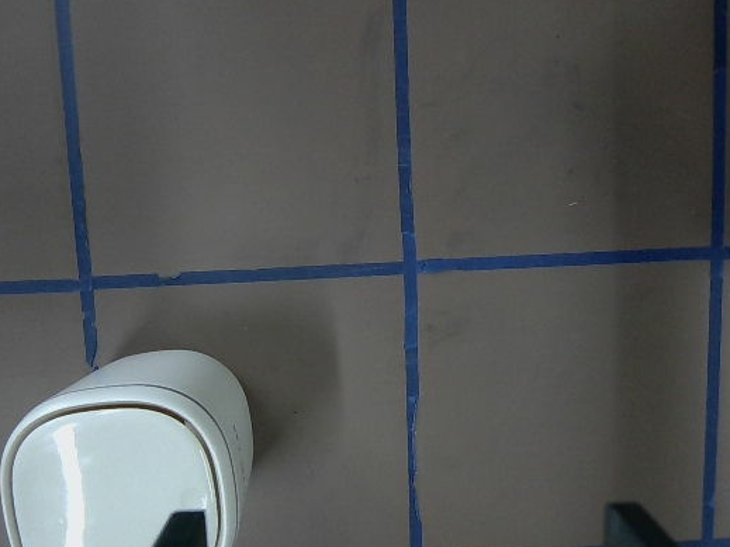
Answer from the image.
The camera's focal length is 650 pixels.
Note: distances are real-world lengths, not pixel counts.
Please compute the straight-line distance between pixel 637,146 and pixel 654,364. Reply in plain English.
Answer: Just about 6.6 inches.
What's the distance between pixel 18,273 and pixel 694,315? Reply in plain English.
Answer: Around 20.1 inches.
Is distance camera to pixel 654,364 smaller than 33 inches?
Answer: yes
